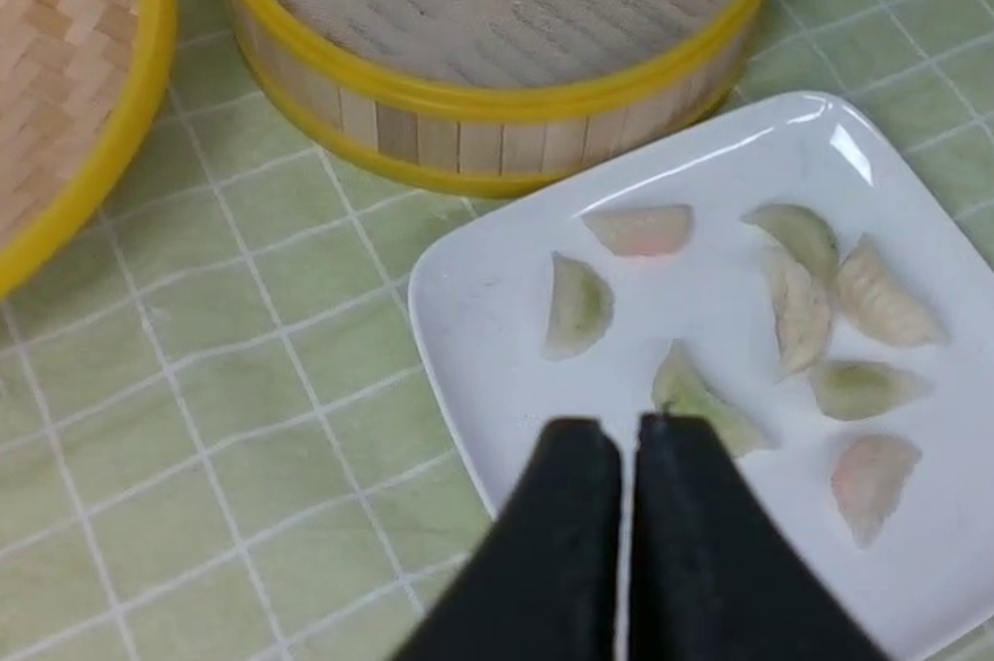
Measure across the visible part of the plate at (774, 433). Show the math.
Real size ~ 23.8 cm
Edges: (582, 173), (936, 651)
Size in pixels = sqrt((936 - 582)**2 + (651 - 173)**2) = 595 px
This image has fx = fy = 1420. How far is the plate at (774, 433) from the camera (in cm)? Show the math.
Depth = focal length * real size / size in pixels = 1420 * 23.8 / 595 = 56.8 cm
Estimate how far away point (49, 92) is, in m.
0.58
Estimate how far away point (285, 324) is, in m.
0.59
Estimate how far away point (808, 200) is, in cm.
63.5
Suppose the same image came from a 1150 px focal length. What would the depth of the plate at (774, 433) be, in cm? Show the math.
Depth = focal length * real size / size in pixels = 1150 * 23.8 / 595 = 46.0 cm
